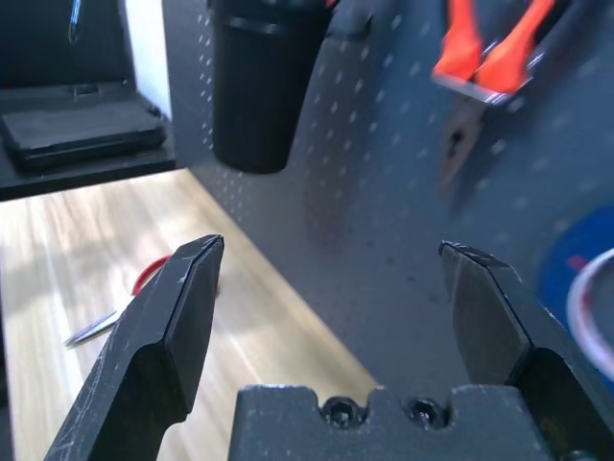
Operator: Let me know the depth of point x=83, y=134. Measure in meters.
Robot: 0.882
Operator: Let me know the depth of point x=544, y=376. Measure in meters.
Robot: 0.078
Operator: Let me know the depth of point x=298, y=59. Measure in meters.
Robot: 0.247
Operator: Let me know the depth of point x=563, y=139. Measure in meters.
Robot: 0.193
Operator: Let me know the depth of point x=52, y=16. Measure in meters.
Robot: 1.178
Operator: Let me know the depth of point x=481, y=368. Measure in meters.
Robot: 0.096
